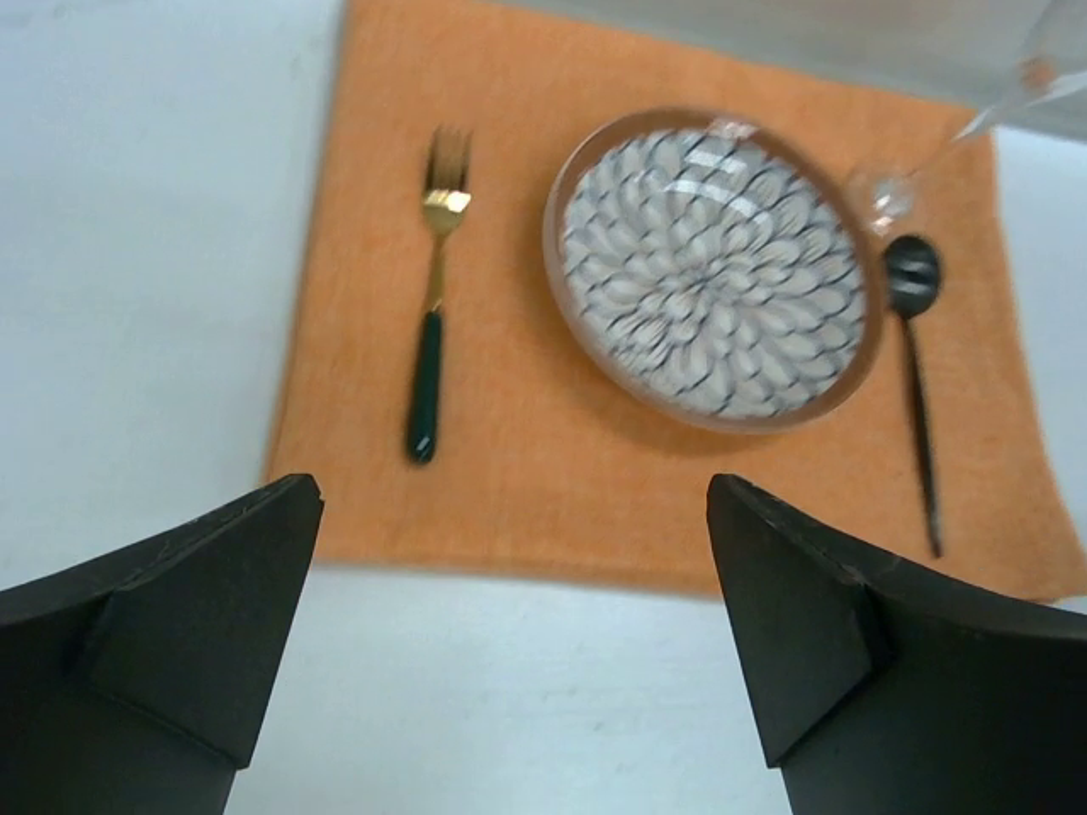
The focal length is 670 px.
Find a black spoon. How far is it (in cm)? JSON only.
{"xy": [911, 262], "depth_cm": 42.7}
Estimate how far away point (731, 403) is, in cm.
36.3
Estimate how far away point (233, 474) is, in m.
0.314
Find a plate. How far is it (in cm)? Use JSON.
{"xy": [715, 275], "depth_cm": 40.0}
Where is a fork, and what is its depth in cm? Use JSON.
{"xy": [447, 199], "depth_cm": 36.9}
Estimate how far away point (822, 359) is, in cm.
38.4
